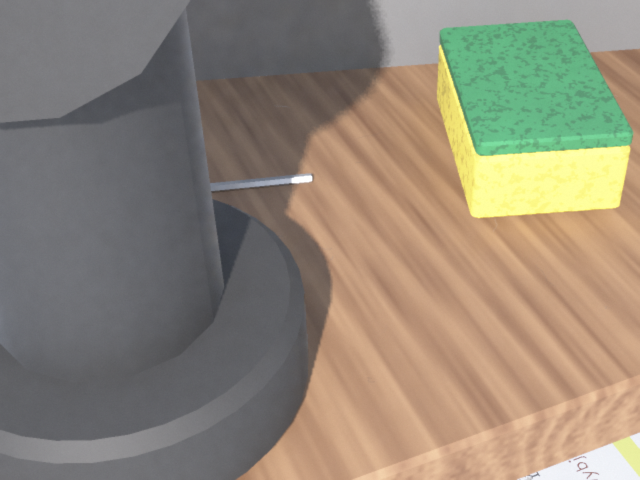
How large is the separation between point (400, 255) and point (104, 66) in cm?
18.3

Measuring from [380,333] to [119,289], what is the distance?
4.16 inches

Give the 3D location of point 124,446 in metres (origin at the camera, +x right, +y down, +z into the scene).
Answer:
(-0.050, 0.053, 0.253)

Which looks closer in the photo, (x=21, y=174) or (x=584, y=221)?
(x=21, y=174)

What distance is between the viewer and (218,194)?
1.273 ft

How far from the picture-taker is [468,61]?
0.390 meters

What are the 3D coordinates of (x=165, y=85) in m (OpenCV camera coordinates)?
(-0.036, -0.036, 0.230)

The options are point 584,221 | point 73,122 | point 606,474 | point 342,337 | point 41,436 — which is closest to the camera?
point 73,122

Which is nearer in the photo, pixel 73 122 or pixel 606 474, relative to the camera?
pixel 73 122

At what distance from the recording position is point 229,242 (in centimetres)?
31.1

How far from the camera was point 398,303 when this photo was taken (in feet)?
1.106

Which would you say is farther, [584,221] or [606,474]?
[606,474]

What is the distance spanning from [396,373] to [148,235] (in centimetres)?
10.4

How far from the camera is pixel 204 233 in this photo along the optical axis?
26.7 cm

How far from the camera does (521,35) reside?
1.326 ft

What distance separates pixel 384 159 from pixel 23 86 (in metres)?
0.224

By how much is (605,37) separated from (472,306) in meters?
0.185

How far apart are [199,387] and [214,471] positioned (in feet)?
0.081

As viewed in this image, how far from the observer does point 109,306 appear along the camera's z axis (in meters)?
0.252

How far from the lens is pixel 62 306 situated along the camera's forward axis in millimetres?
250

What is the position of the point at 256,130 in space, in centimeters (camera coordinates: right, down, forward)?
(-2.7, -4.6, 42.1)

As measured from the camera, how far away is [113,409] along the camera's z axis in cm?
26.0

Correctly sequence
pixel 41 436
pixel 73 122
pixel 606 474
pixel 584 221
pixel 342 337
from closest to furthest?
pixel 73 122 < pixel 41 436 < pixel 342 337 < pixel 584 221 < pixel 606 474
